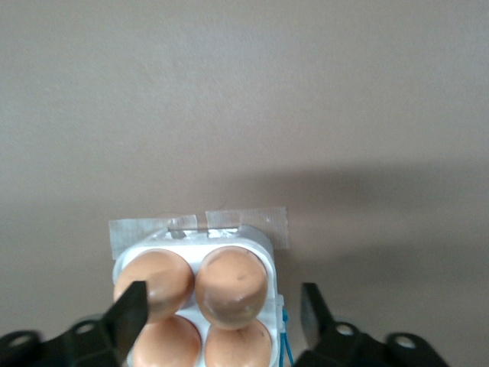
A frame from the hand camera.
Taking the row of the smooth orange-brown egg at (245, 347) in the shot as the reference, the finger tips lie above it.
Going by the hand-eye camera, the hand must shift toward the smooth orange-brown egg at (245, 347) down.
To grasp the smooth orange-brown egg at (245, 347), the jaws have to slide right.
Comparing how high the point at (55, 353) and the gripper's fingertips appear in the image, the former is lower.
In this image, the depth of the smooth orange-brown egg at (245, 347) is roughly 16.4 centimeters.
